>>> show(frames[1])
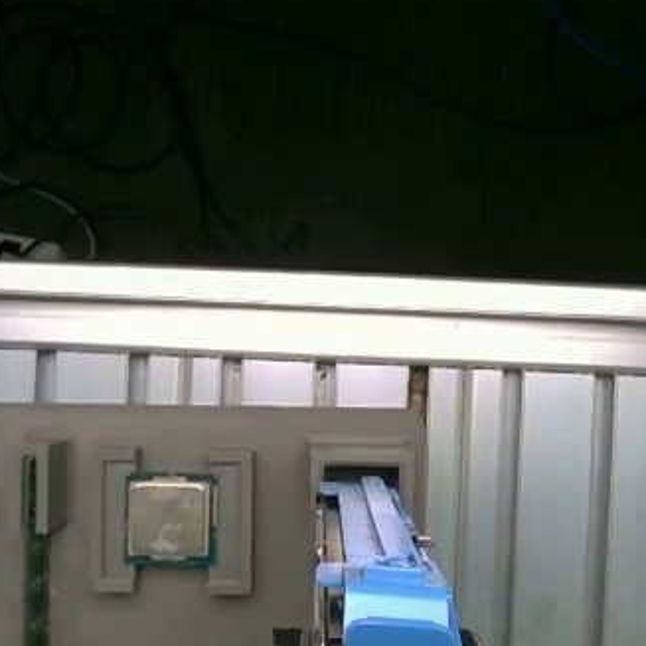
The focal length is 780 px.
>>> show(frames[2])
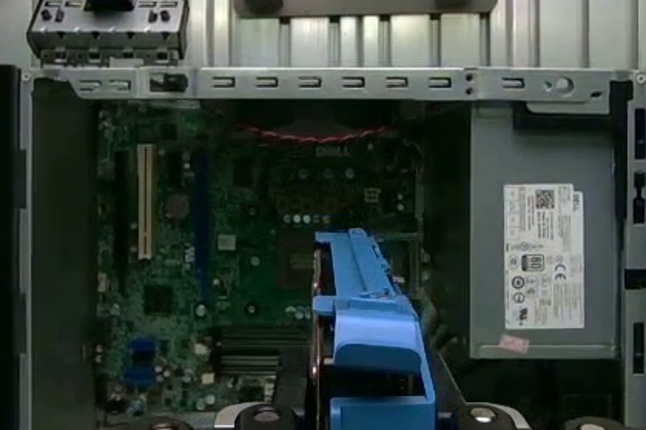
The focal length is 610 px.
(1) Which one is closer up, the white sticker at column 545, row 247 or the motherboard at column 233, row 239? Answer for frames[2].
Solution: white sticker
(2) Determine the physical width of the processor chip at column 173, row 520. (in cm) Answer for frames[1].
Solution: 3.6
